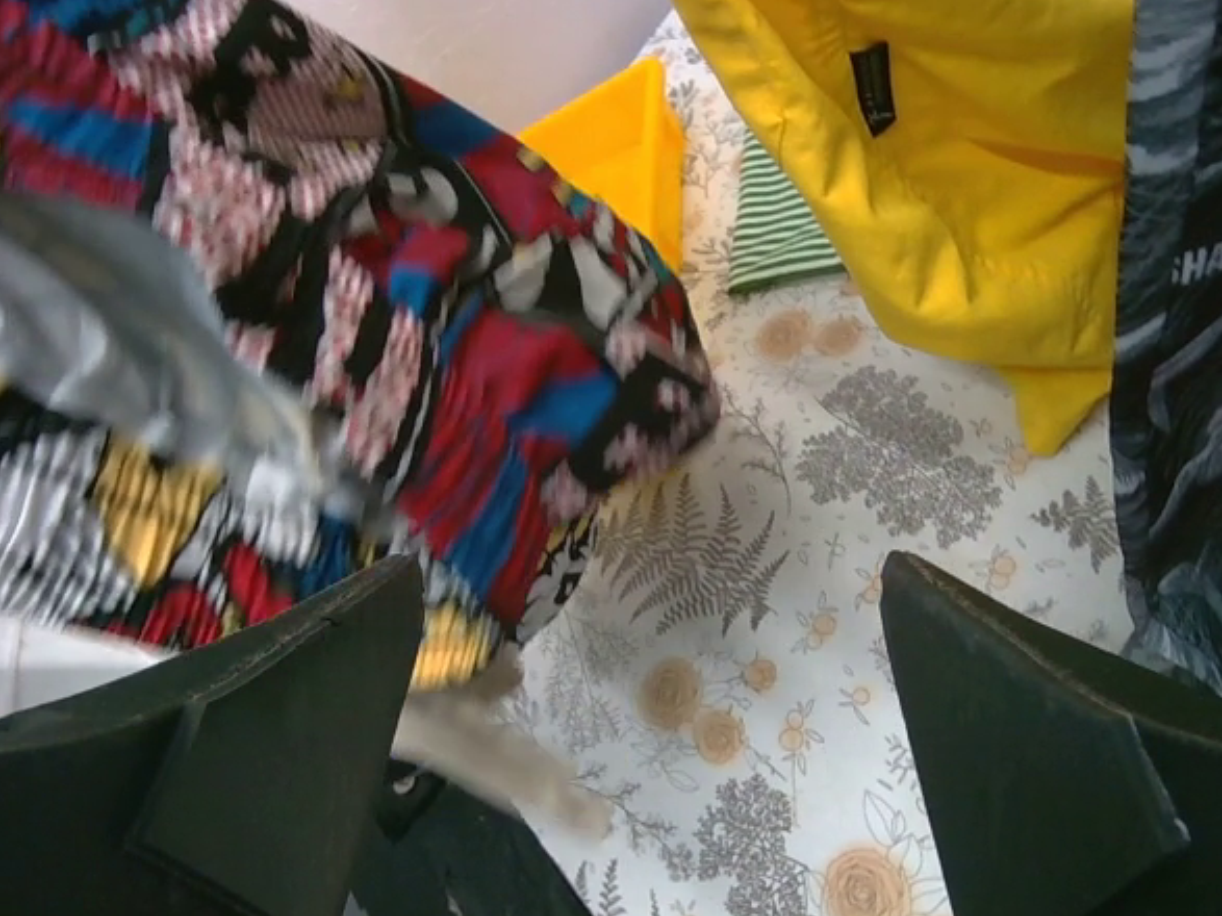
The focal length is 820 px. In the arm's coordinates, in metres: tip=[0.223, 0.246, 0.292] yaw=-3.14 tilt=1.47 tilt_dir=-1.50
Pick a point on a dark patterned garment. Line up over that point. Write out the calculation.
Dark patterned garment: pixel (1220, 329)
Going straight down, the gripper lands at: (1014, 812)
Gap right in the picture ≈ 0.109 m
Gap up in the picture ≈ 0.071 m
Picture right, in the arm's axes = (cos(yaw), sin(yaw)) = (cos(-3.14), sin(-3.14)) = (-1.000, -0.002)
Picture up, in the arm's axes = (-sin(yaw), cos(yaw)) = (0.002, -1.000)
Move = gap right · picture right + gap up · picture up = 0.109 · (-1.000, -0.002) + 0.071 · (0.002, -1.000) = (-0.109, -0.071) m
New position = tip + move = (0.223, 0.246) + (-0.109, -0.071) = (0.114, 0.175) m
Distance to move = √((-0.109)² + (-0.071)²) = 0.130 m
Lined up before moving (within 0.02 m)? 0.130 ≥ 0.02, so no
